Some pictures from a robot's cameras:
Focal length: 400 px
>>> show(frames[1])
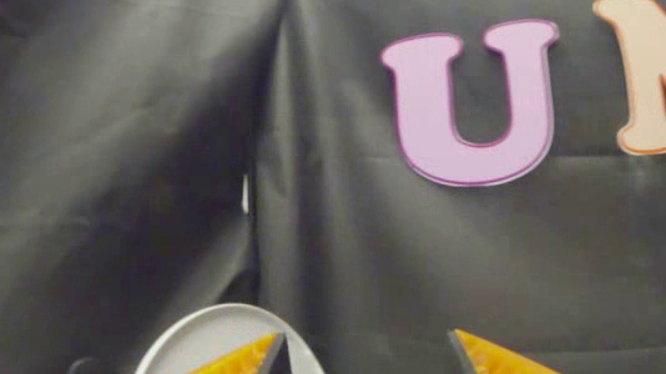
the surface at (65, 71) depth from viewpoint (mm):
458
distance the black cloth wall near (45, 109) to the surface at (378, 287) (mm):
604
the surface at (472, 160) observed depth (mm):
619
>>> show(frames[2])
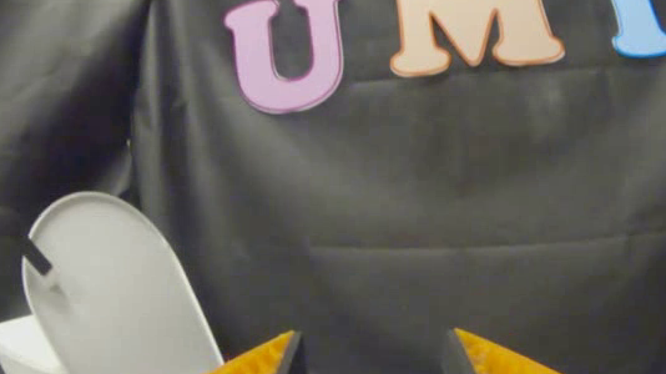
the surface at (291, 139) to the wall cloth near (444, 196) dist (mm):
333
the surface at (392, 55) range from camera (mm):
743
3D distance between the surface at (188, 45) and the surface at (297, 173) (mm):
487
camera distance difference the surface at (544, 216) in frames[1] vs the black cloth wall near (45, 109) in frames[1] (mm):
127
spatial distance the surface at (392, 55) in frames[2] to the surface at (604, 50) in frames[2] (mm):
433
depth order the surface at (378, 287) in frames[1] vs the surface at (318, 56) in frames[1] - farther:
surface at (318, 56) in frames[1]
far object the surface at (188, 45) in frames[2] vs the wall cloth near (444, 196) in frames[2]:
surface at (188, 45) in frames[2]
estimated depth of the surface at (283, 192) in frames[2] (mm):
812
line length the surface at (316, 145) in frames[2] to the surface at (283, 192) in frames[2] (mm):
128
